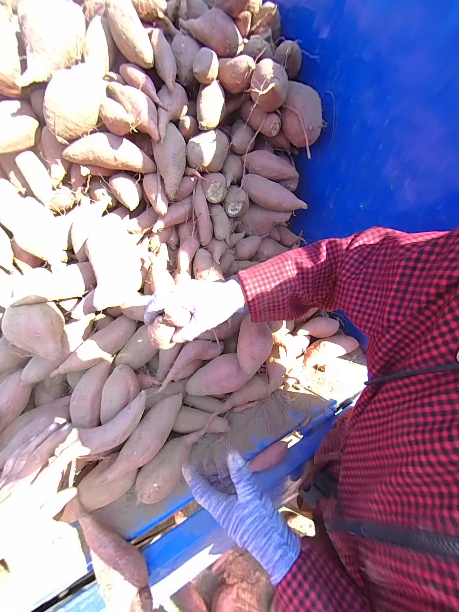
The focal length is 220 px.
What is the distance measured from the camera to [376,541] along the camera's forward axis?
225 mm

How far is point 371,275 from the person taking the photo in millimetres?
297

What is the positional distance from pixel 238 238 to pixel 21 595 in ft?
2.665

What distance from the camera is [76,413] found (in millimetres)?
433

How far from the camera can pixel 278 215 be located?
57.0 cm

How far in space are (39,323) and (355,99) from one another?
29.61 inches

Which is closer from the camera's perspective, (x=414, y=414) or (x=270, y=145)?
(x=414, y=414)

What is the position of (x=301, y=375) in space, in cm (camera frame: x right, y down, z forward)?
(19.6, 18.9, 59.6)

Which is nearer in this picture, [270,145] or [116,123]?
[116,123]

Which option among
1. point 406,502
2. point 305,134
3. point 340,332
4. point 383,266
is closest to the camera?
point 406,502

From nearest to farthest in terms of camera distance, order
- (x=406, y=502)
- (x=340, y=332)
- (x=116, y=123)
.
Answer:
(x=406, y=502) < (x=116, y=123) < (x=340, y=332)

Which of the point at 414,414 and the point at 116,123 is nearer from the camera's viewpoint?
the point at 414,414

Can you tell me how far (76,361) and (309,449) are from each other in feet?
1.773

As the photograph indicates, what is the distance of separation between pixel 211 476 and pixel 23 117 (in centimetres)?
72.9

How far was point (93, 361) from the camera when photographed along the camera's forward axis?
1.548 feet

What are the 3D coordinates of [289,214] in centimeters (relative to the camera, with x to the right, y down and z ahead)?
(15.2, -23.3, 55.9)

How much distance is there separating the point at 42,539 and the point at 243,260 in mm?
717

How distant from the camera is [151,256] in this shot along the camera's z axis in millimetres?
514

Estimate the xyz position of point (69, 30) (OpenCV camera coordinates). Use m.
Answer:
(-0.320, -0.552, 0.441)

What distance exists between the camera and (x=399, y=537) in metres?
0.198

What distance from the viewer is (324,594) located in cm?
22.5

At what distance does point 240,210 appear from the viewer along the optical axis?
57.5 centimetres

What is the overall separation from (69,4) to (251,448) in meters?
0.976
